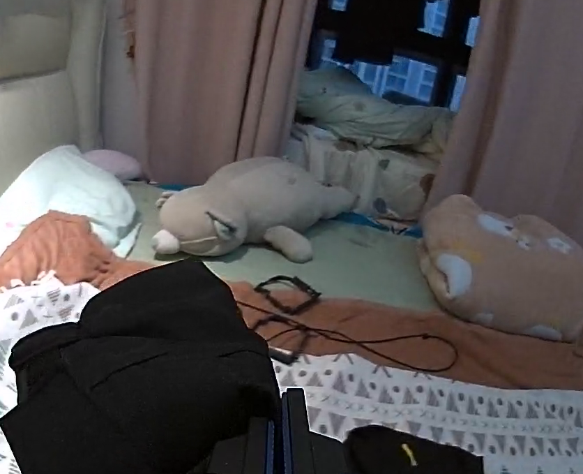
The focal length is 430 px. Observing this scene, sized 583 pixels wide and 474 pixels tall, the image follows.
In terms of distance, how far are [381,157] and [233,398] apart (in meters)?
1.506

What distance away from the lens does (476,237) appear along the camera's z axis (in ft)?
3.380

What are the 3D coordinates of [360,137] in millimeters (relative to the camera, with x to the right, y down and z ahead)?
(262, -381, 1596)

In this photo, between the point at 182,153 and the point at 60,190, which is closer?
the point at 60,190

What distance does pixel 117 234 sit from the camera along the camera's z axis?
1033mm

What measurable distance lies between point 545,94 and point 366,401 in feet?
4.101

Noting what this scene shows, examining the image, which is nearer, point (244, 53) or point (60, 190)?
point (60, 190)

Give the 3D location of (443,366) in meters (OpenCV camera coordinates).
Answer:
(0.310, 0.252, 0.796)

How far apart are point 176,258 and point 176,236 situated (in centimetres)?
5.5

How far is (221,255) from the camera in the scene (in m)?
1.059

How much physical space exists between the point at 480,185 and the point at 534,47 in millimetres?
545

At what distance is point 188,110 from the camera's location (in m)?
1.416

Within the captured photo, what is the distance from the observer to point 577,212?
1.388 metres

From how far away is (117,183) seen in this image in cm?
113.6

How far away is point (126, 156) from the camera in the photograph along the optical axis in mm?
1427

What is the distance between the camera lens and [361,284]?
106.4cm

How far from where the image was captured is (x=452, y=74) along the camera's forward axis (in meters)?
2.138

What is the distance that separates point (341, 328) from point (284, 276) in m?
0.203

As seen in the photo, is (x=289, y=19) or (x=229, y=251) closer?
(x=229, y=251)

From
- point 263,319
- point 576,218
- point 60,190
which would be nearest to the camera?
point 263,319

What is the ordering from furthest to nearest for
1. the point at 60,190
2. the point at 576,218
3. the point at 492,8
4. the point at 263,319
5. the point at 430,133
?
the point at 430,133
the point at 576,218
the point at 492,8
the point at 60,190
the point at 263,319

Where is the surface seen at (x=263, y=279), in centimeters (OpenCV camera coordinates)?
(-6.6, 9.9, 99.5)

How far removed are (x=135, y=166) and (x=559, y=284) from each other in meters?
1.375
